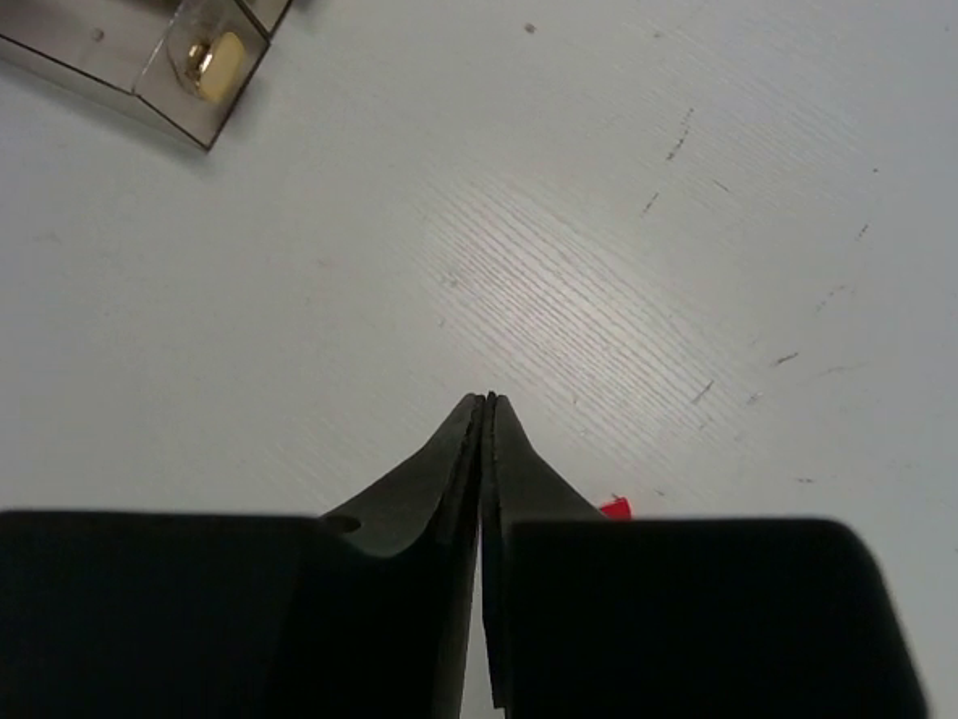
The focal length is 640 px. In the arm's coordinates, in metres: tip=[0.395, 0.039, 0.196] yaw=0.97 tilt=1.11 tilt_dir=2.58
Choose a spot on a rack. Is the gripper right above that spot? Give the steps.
Rack: pixel (196, 72)
Spot straight below the gripper: (529, 448)
Offset right in the picture ≈ -0.178 m
Offset up in the picture ≈ 0.196 m
Picture right, in the arm's axes = (cos(yaw), sin(yaw)) = (cos(0.97), sin(0.97)) = (0.565, 0.825)
Picture up, in the arm's axes = (-sin(yaw), cos(yaw)) = (-0.825, 0.565)
Move = offset right × picture right + offset up × picture up = -0.178 × (0.565, 0.825) + 0.196 × (-0.825, 0.565) = (-0.262, -0.036) m
Target = tip + move = (0.395, 0.039) + (-0.262, -0.036) = (0.133, 0.003) m
Length of the move = √((-0.262)² + (-0.036)²) = 0.264 m
Lined up (within 0.02 m)? 0.264 ≥ 0.02, so no
